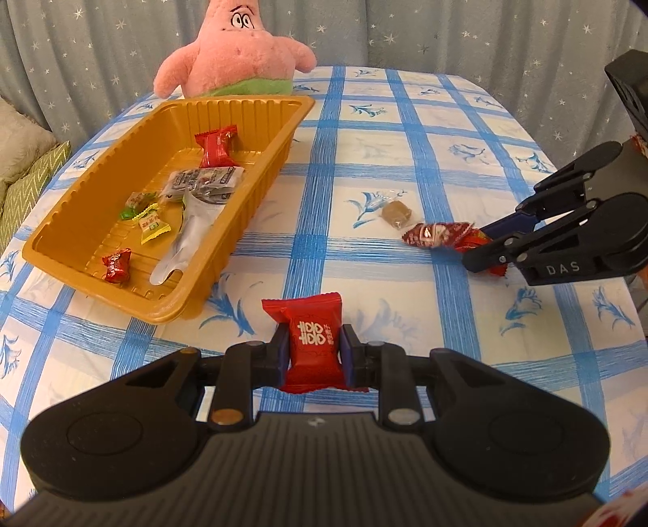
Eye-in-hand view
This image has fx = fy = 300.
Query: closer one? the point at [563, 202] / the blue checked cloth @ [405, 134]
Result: the point at [563, 202]
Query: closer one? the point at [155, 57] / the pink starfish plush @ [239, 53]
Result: the pink starfish plush @ [239, 53]
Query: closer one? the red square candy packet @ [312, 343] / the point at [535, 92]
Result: the red square candy packet @ [312, 343]
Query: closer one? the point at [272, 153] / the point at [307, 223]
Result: the point at [272, 153]
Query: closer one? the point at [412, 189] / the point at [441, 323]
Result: the point at [441, 323]
